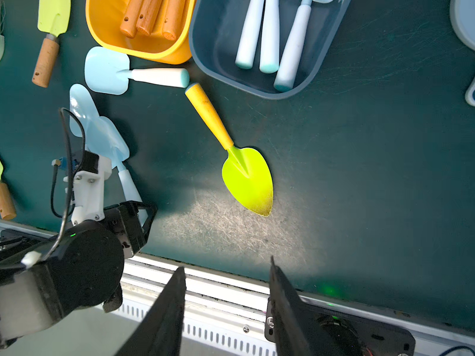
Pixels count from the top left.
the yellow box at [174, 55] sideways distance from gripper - left: 7.2 centimetres
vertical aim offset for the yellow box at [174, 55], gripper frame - up: 9.5 centimetres
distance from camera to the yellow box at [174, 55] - 26.9 centimetres
